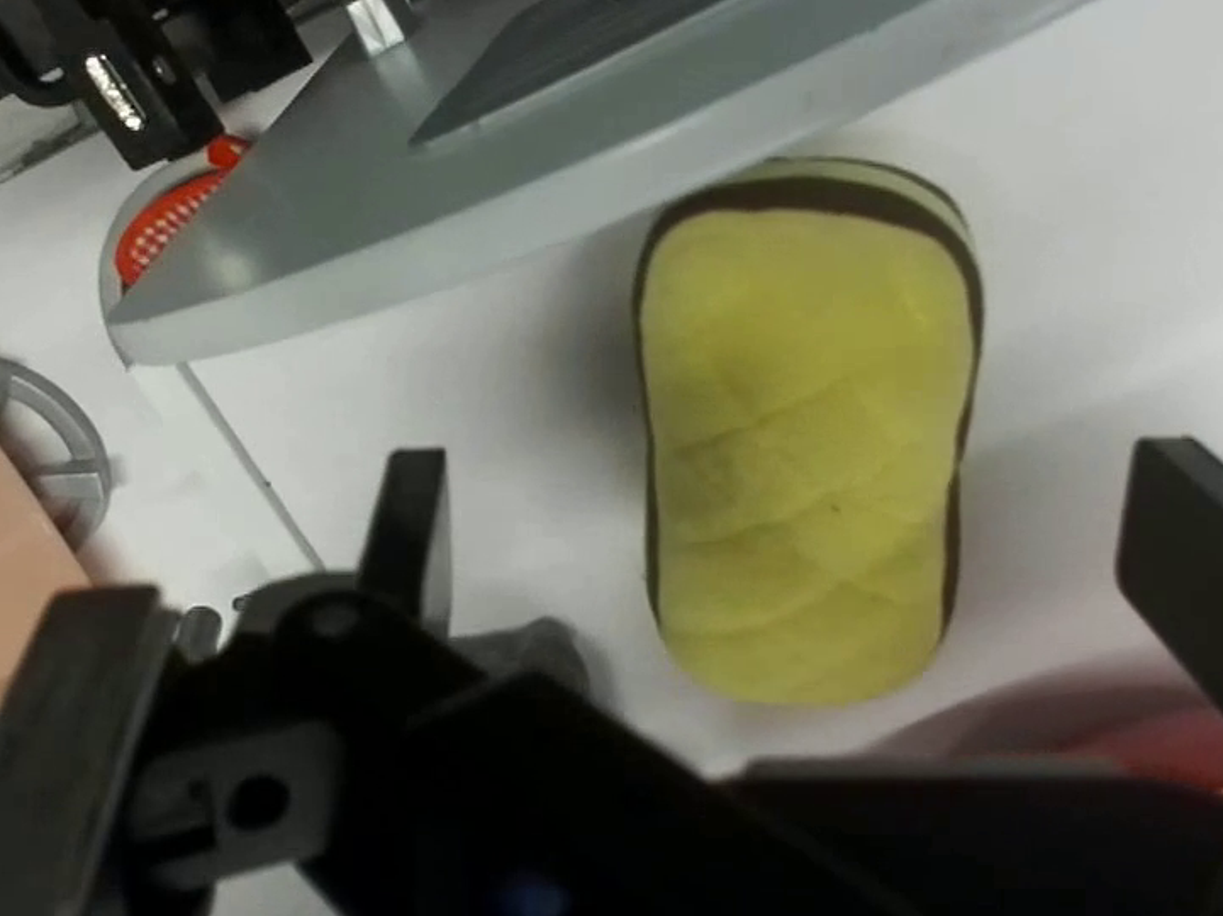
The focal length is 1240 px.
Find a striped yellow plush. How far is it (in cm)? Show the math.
Pixel: (808, 428)
Edges: (647, 432), (967, 432)
Span in the image = 967 - 647 = 320 px
True span ≈ 4.6 cm
Depth = focal length × true span / span in the image = 1240 × 4.6 / 320 = 17.8 cm
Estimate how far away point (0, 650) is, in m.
0.673
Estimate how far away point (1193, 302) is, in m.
0.216
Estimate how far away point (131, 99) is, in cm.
28.5
